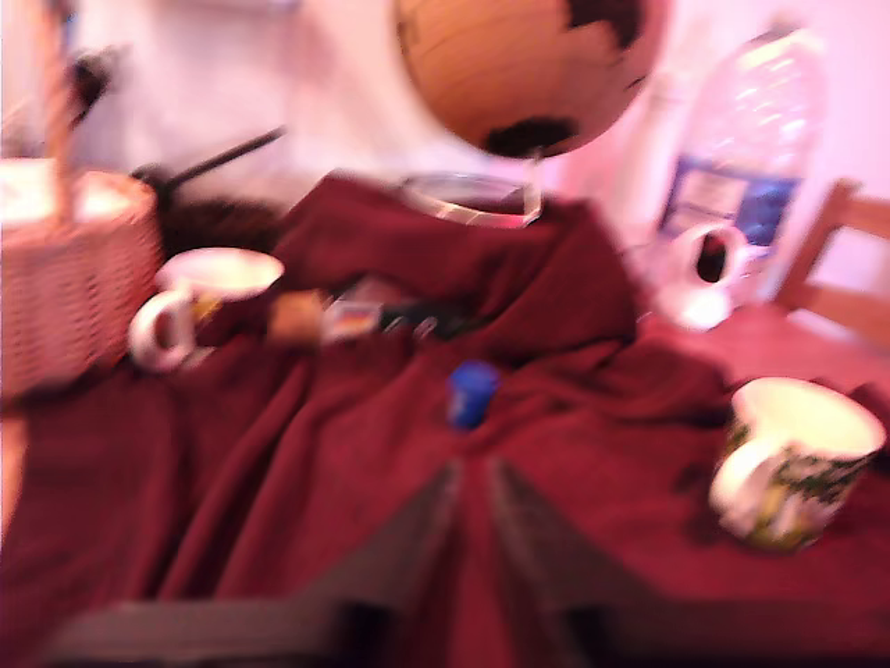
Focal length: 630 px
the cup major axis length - 119 mm
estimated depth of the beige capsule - 513 mm
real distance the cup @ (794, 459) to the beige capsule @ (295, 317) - 369 mm
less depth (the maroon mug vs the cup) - the cup
